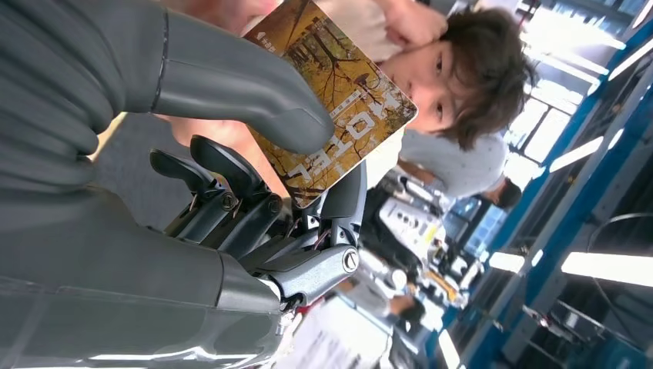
Along the camera's viewing axis, point <390, 229> is 1.92m out.
The distance from the camera to point <395, 282> comes out to 1.81m.
The distance separating point <395, 282> and point <390, 229> is roughly 0.30m.
